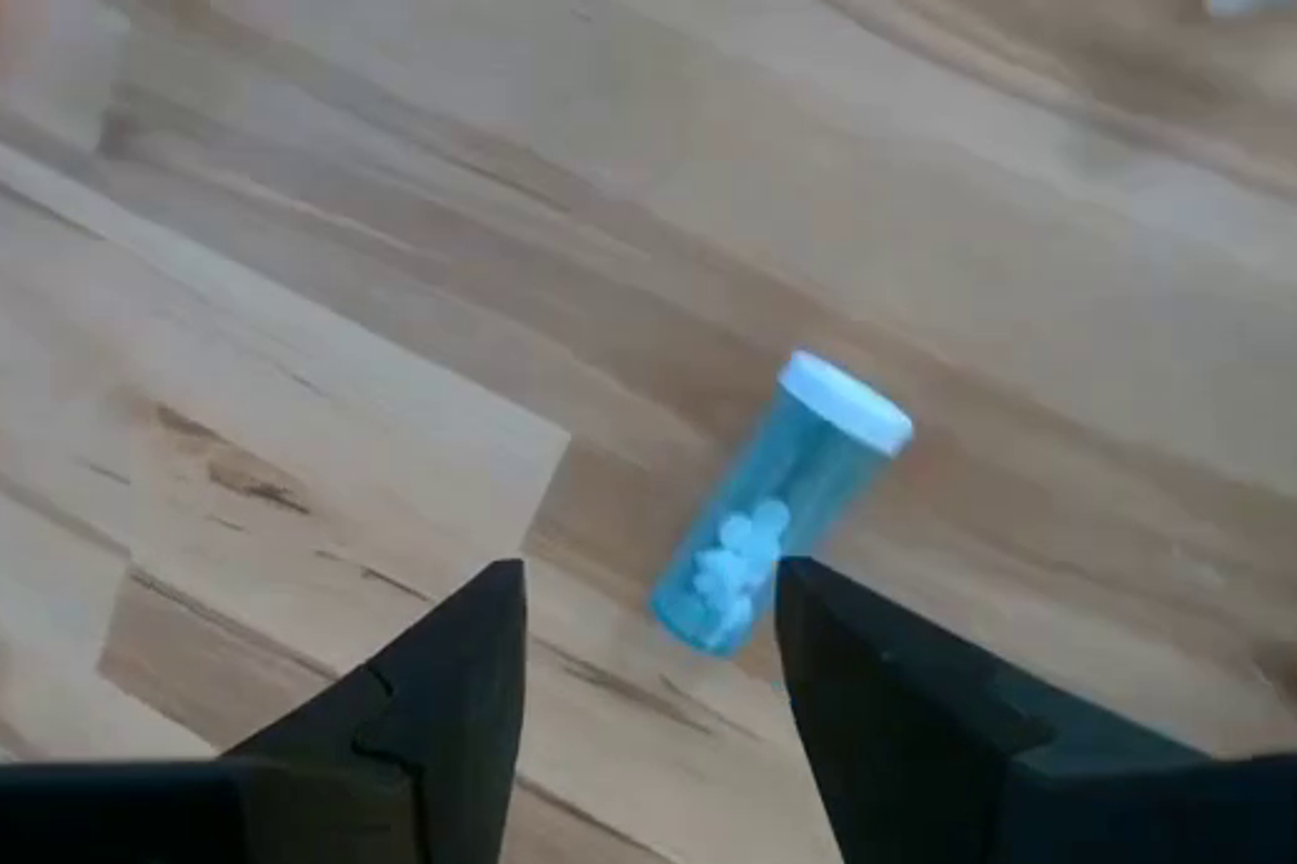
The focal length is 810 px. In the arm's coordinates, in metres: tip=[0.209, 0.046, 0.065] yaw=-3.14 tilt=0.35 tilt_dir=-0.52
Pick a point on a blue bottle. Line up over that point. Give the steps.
Blue bottle: at (772, 509)
Spot straight below the gripper: (735, 475)
Error right in the image: about 0.009 m
Error up in the image: about -0.006 m
Image right, in the arm's axes = (cos(yaw), sin(yaw)) = (cos(-3.14), sin(-3.14)) = (-1.000, -0.002)
Image up, in the arm's axes = (-sin(yaw), cos(yaw)) = (0.002, -1.000)
Move = error right * image right + error up * image up = 0.009 * (-1.000, -0.002) + (-0.006) * (0.002, -1.000) = (-0.009, 0.006) m
New position = tip + move = (0.209, 0.046) + (-0.009, 0.006) = (0.200, 0.052) m
Distance to move = sqrt((-0.009)^2 + 0.006^2) = 0.011 m
Lined up already (within 0.02 m)? 0.011 < 0.02, so yes
